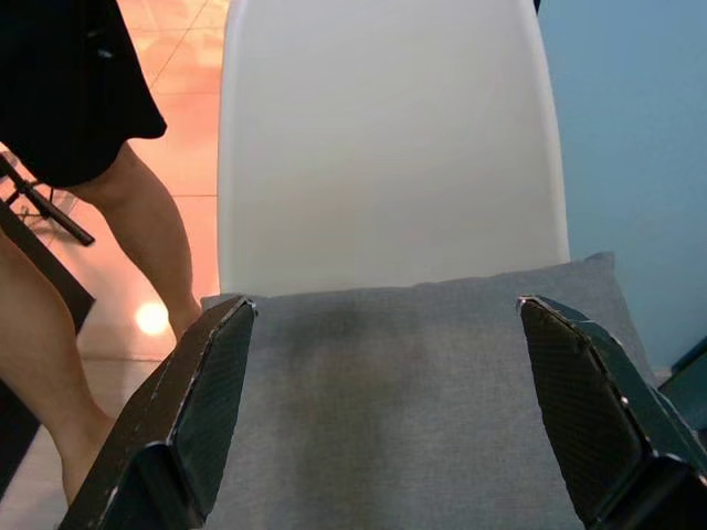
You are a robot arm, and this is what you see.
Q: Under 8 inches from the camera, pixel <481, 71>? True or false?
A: false
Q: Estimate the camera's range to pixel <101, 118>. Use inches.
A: ~19.4 inches
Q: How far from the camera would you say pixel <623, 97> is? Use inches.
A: ~16.2 inches
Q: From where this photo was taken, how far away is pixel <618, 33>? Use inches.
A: ~14.6 inches
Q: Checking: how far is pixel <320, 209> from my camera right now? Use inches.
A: ~16.0 inches
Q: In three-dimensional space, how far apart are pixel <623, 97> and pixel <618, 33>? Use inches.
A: ~2.5 inches
